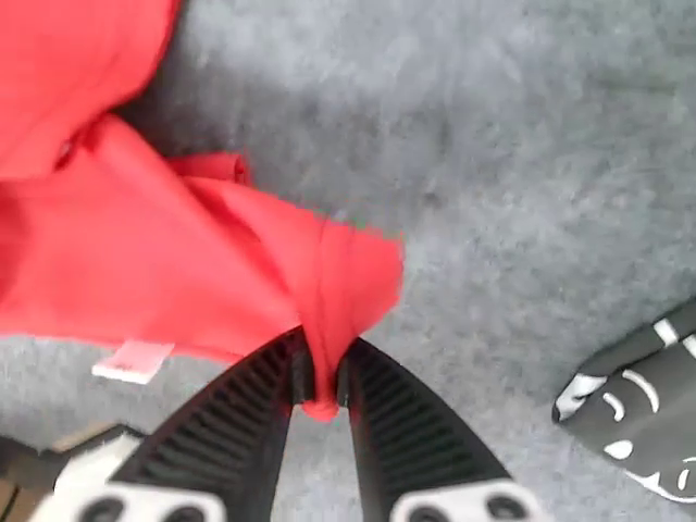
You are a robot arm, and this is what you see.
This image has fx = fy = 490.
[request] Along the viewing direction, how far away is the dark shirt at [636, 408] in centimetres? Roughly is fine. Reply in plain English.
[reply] 19 centimetres, roughly.
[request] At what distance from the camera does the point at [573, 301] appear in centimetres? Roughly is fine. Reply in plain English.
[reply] 20 centimetres from the camera.
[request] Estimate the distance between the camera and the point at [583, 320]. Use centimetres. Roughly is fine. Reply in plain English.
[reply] Roughly 20 centimetres.
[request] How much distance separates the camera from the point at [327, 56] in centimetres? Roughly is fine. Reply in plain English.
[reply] About 16 centimetres.
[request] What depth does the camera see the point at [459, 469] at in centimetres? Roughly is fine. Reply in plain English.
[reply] Maybe 8 centimetres.
